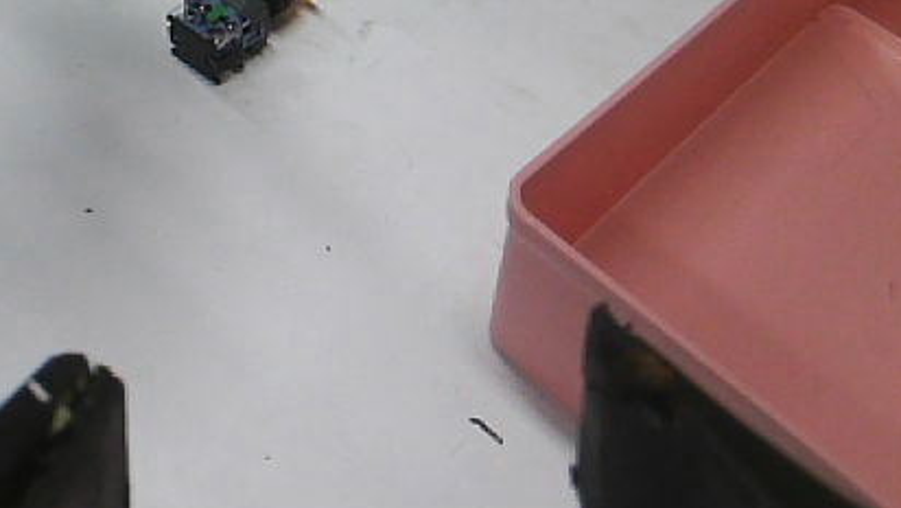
[request] What is the lateral distance, with direction, from the gripper tips to the salmon-pink plastic bin @ x=797, y=200, in meters? Answer in a sentence.
[reply] To line the gripper up with the salmon-pink plastic bin @ x=797, y=200, it needs to move 0.212m to the right.
[request] fingertips to the salmon-pink plastic bin @ x=797, y=200, forward component along the gripper's pointing direction only, in meters? Answer in a sentence.
[reply] The fingertips would draw level with the salmon-pink plastic bin @ x=797, y=200 after a forward move of 0.361m.
